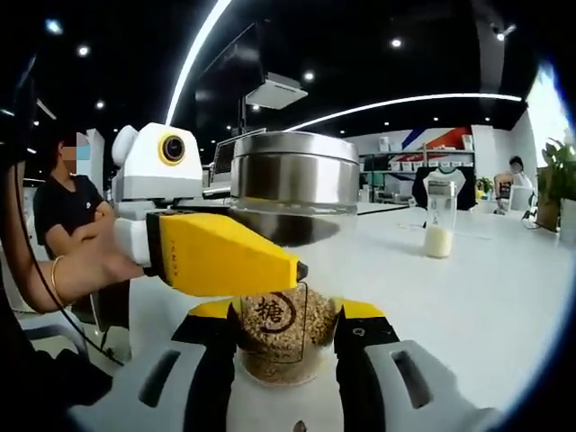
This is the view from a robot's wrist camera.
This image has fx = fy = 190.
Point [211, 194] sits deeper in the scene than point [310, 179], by 523 mm.
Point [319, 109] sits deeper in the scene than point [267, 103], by 922 mm.
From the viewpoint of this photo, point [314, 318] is 71 mm away.
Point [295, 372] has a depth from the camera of 73 mm.
